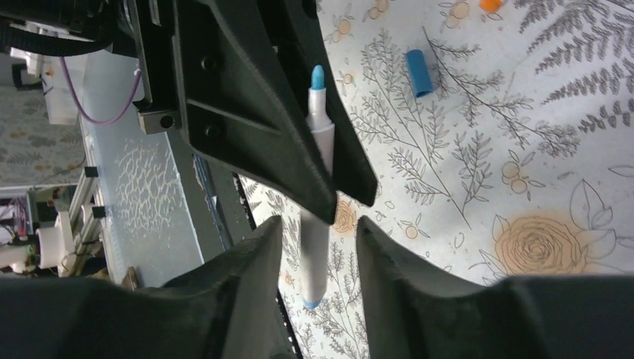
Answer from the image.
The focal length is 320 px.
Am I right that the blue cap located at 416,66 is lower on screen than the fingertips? no
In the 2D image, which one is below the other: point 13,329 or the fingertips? point 13,329
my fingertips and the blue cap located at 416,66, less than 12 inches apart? yes
